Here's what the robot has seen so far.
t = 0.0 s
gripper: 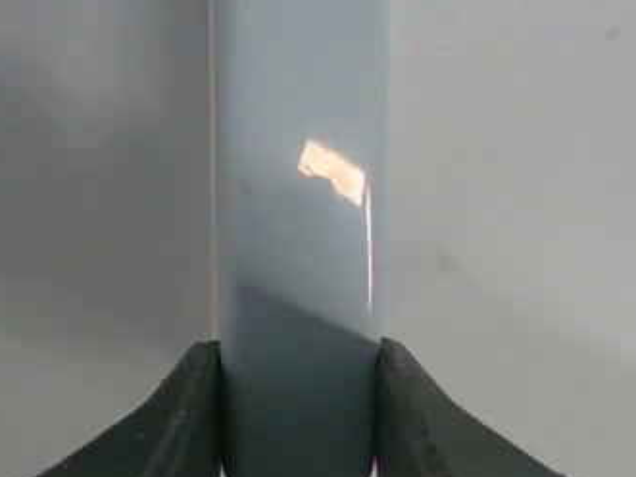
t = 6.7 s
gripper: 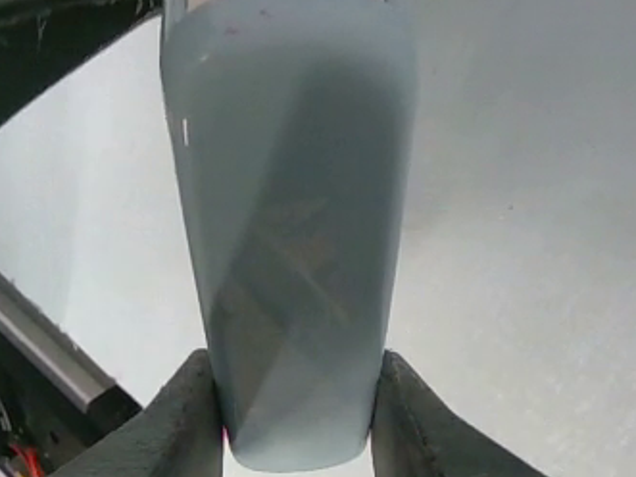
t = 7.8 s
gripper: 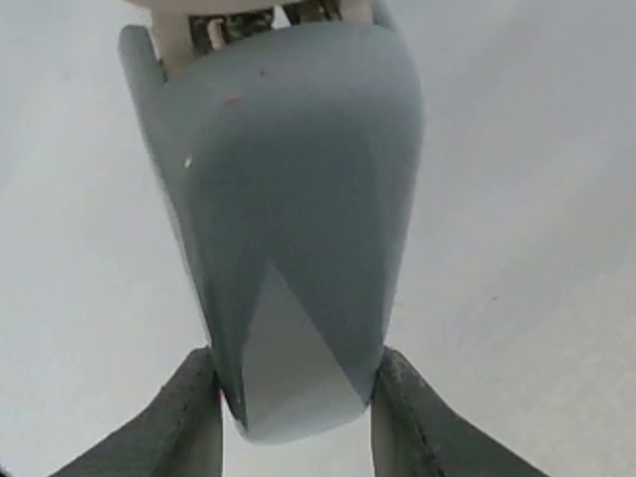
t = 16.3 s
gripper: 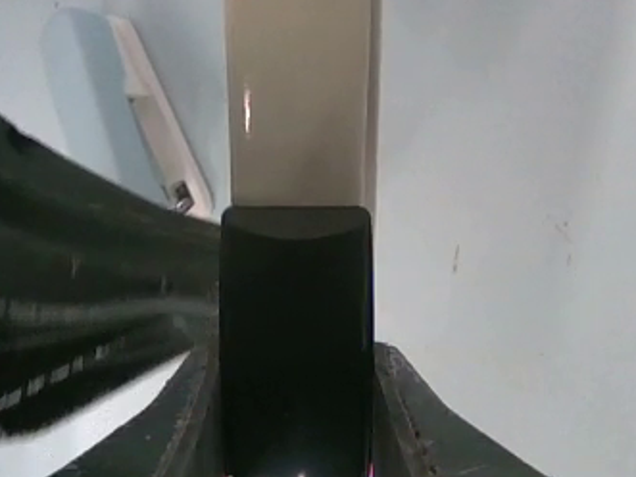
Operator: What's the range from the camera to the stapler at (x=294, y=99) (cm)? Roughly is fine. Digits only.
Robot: 13
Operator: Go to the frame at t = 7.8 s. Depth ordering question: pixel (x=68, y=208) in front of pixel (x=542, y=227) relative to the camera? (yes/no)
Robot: no
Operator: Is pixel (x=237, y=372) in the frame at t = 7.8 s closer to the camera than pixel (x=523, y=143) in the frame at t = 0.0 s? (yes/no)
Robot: yes
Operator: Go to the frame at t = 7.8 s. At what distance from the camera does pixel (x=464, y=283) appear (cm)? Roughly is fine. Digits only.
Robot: 20
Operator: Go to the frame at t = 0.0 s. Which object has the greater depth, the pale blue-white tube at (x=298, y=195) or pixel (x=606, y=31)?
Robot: pixel (x=606, y=31)
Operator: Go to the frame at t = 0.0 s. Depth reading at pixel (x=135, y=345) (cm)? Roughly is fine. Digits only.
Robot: 17
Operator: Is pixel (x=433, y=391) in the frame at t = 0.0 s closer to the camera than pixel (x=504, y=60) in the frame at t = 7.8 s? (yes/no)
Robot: yes
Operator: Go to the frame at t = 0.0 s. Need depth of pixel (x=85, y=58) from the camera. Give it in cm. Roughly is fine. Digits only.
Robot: 15
